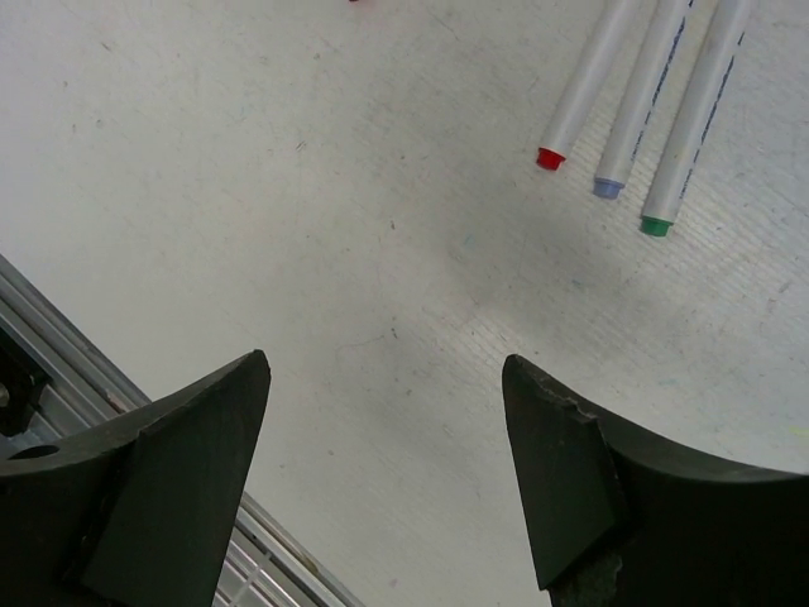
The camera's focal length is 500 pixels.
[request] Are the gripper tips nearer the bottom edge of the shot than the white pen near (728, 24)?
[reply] Yes
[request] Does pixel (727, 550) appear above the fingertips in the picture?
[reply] No
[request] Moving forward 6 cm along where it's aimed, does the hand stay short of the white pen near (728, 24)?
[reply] Yes
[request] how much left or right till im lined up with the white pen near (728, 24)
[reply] 13.0 cm right
